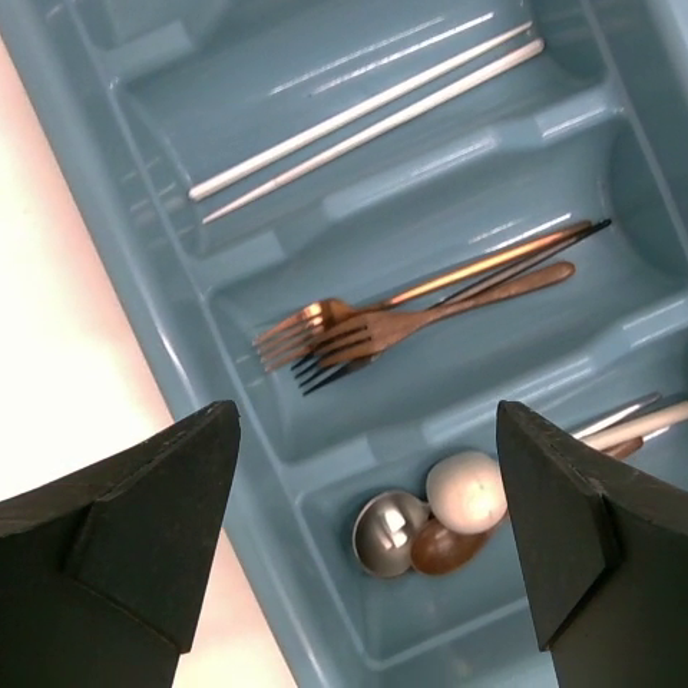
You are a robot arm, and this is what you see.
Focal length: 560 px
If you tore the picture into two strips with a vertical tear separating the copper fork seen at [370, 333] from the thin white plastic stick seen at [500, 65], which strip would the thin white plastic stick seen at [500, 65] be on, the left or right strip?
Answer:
right
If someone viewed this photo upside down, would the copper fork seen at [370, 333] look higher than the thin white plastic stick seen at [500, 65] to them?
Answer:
yes
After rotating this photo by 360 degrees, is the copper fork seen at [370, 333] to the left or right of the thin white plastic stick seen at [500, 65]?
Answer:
left
